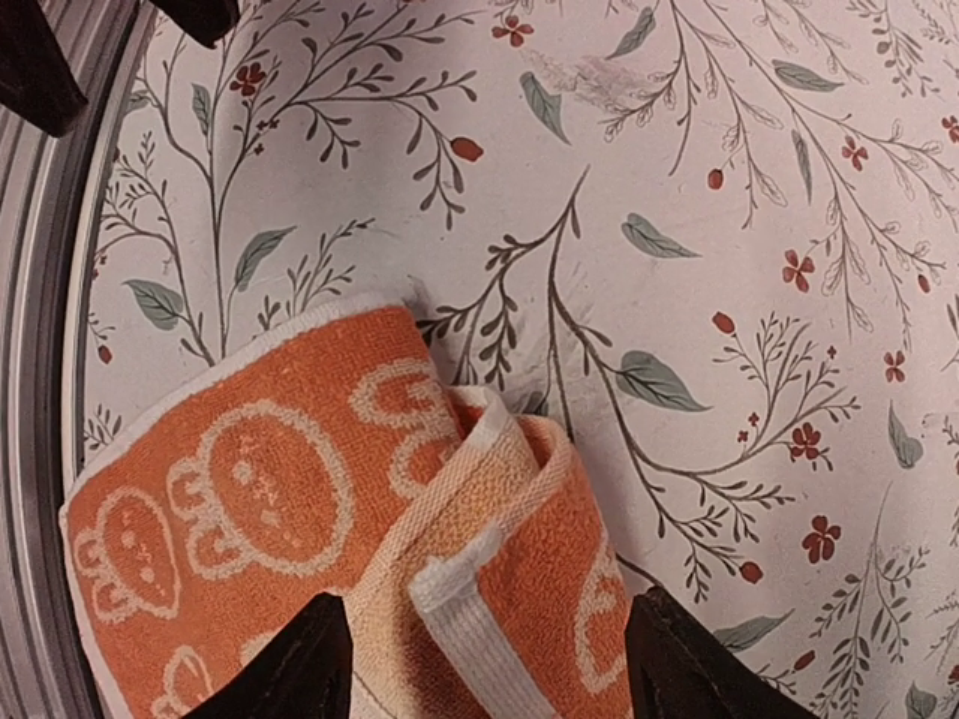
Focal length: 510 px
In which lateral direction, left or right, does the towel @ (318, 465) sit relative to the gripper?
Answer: Left, no doubt.
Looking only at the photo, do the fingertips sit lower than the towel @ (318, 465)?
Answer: Yes.
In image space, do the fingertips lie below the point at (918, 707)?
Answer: No.
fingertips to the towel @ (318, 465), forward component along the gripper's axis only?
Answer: Close to 3.8cm.
